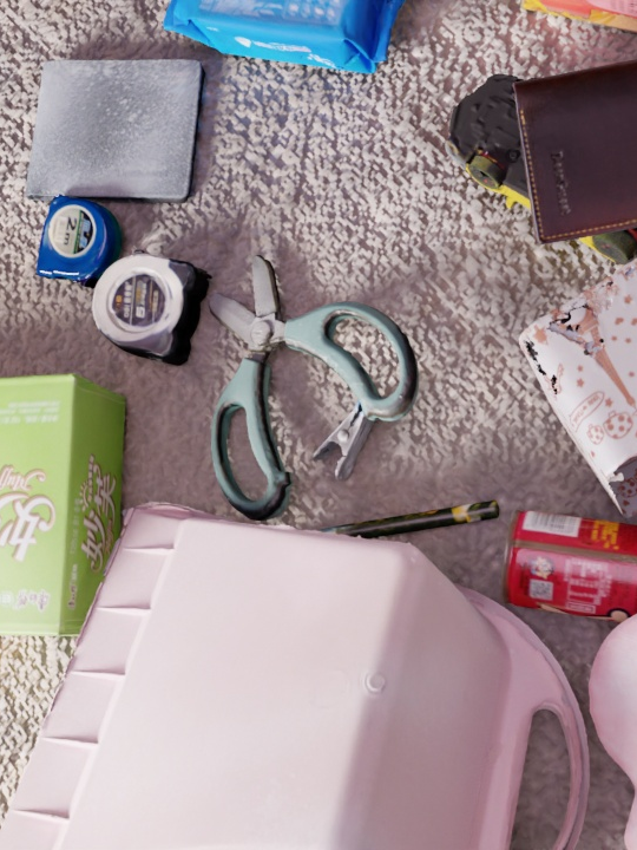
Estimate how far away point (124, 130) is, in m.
0.721
